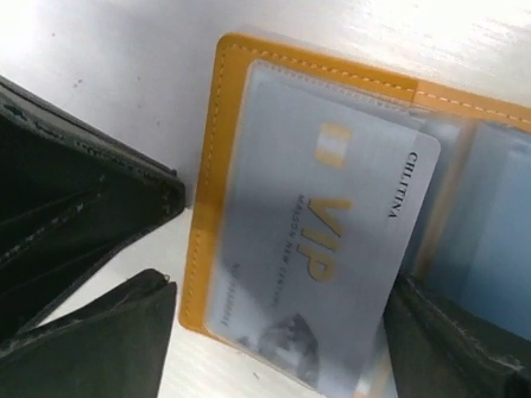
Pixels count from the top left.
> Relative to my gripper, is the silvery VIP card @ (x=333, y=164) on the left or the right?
right
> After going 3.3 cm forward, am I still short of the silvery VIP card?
no
